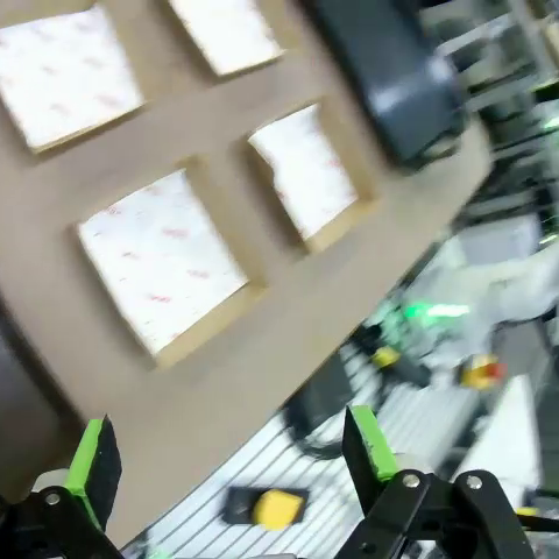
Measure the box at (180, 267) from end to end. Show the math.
Physical size ≈ 14.9 cm
Edge pixels: (136, 191), (217, 332)
Size in pixels = √((217 - 136)² + (332 - 191)²) = 163 px
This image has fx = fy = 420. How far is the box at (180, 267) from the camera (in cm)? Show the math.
Depth = focal length × physical size / size in pixels = 420 × 14.9 / 163 = 38.4 cm
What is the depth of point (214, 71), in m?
0.415
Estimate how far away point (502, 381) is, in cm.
94.1
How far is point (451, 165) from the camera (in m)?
0.639
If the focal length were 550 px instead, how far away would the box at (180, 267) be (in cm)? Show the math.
Depth = focal length × physical size / size in pixels = 550 × 14.9 / 163 = 50.3 cm
